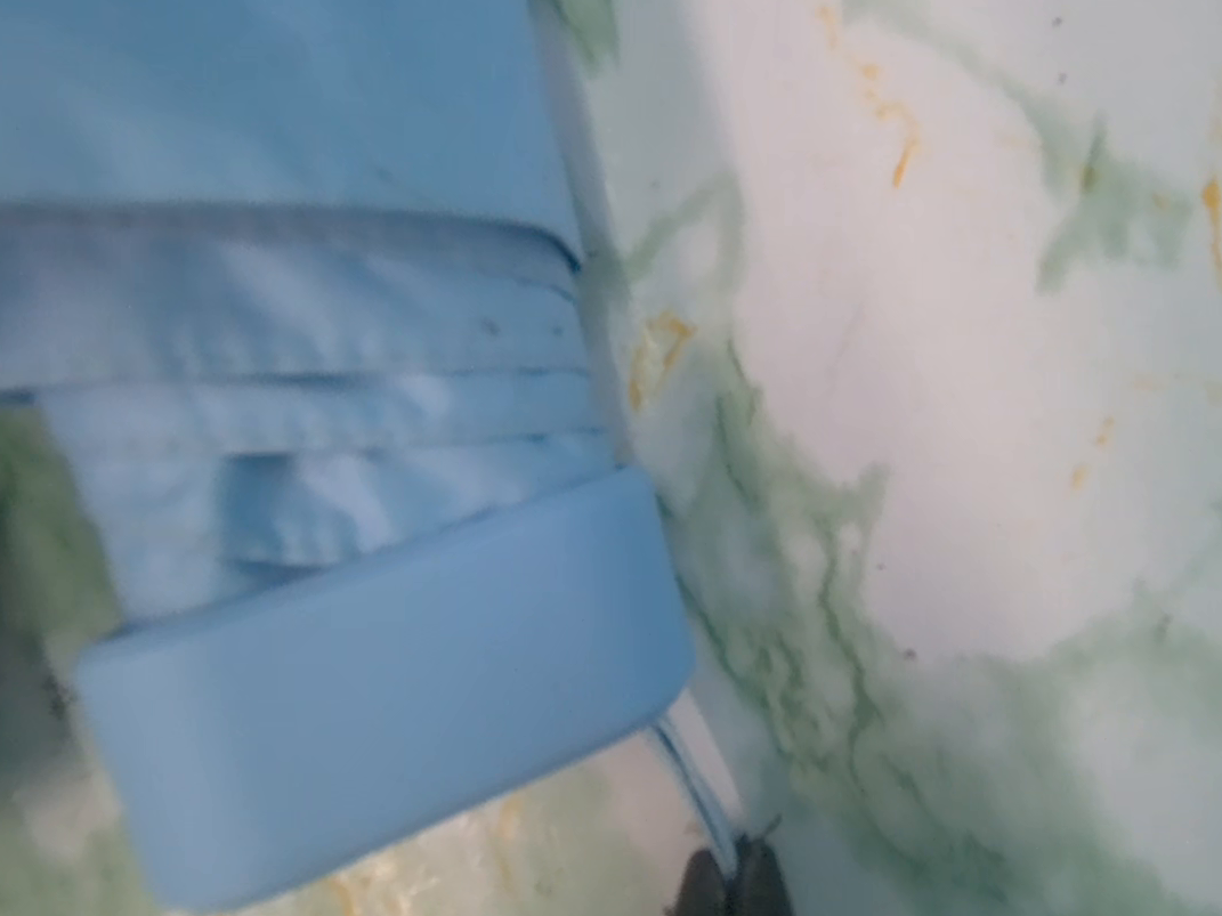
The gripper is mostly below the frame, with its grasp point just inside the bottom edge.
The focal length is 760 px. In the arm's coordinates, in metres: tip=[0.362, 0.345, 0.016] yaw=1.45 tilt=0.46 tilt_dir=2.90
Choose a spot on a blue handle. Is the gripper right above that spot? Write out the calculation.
Blue handle: pixel (394, 691)
Where the gripper would land: (706, 894)
Offset right in the image ≈ -0.028 m
Offset up in the image ≈ 0.032 m
Image right, in the arm's axes = (cos(yaw), sin(yaw)) = (cos(1.45), sin(1.45)) = (0.121, 0.993)
Image up, in the arm's axes = (-sin(yaw), cos(yaw)) = (-0.993, 0.121)
Move = offset right × image right + offset up × image up = -0.028 × (0.121, 0.993) + 0.032 × (-0.993, 0.121) = (-0.035, -0.024) m
Target = tip + move = (0.362, 0.345) + (-0.035, -0.024) = (0.327, 0.321) m
Distance to move = √((-0.035)² + (-0.024)²) = 0.042 m
Lined up (within 0.02 m)? 0.042 ≥ 0.02, so no
